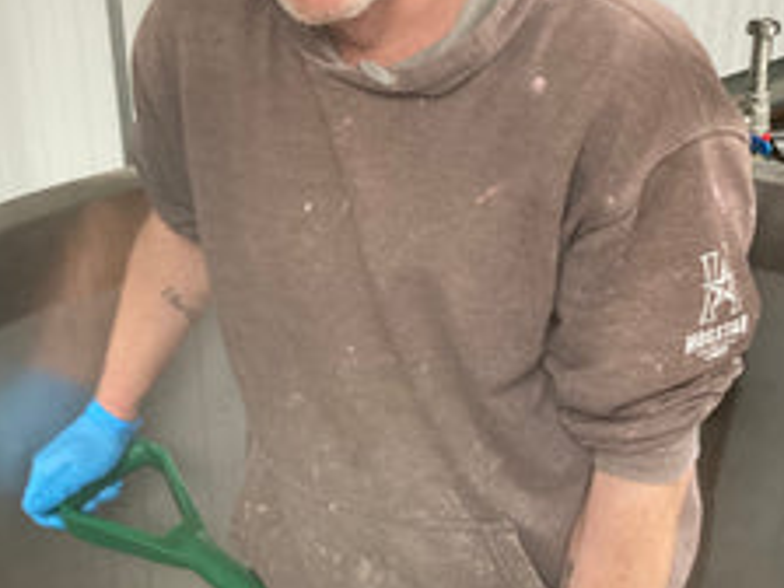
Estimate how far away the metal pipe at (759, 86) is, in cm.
177.0
